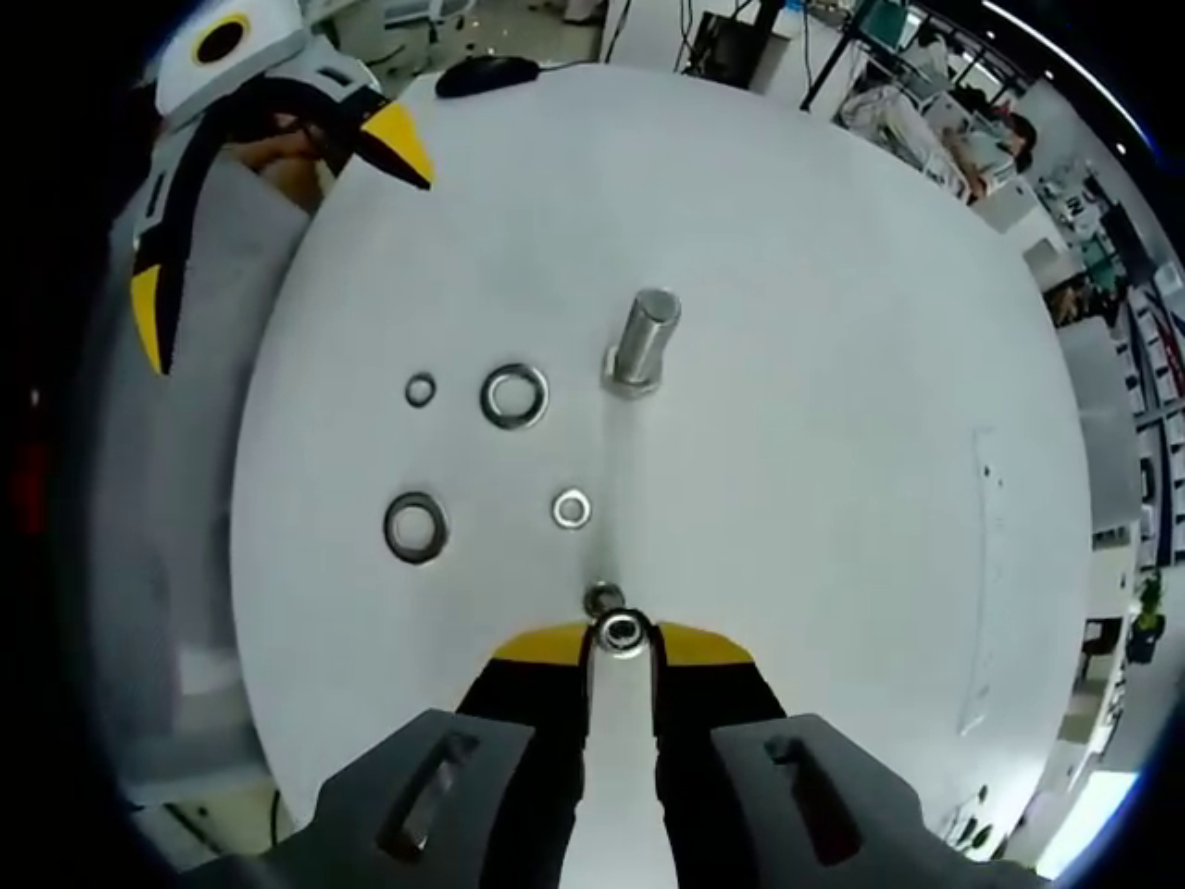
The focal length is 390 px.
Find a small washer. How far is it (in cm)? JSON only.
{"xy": [511, 371], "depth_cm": 19.6}
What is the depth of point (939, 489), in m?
0.22
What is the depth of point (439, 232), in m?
0.21
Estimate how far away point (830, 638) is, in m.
0.19
